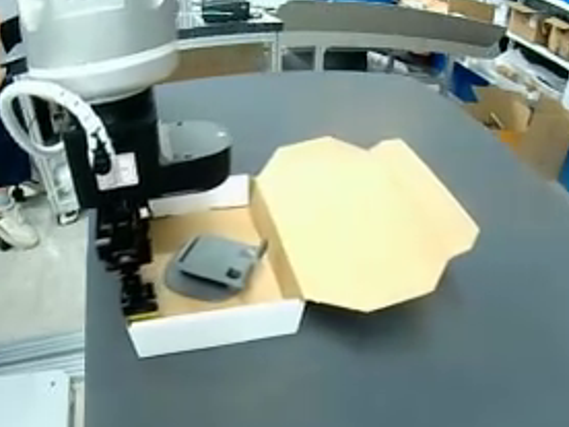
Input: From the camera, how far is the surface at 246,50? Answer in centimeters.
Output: 163.1
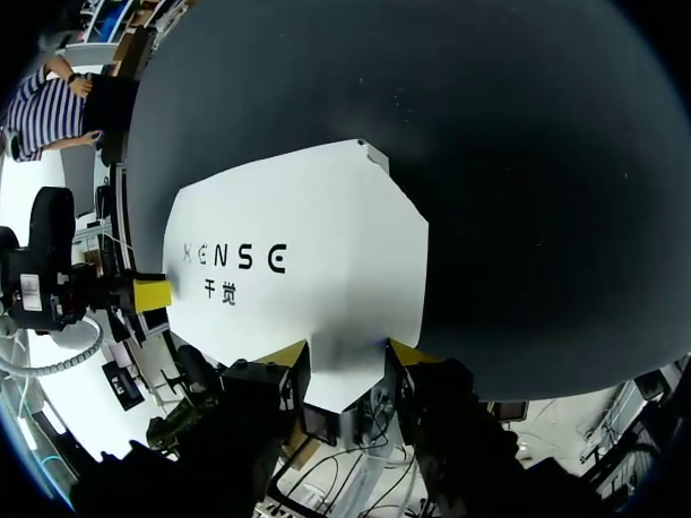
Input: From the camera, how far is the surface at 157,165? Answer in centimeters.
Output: 29.5
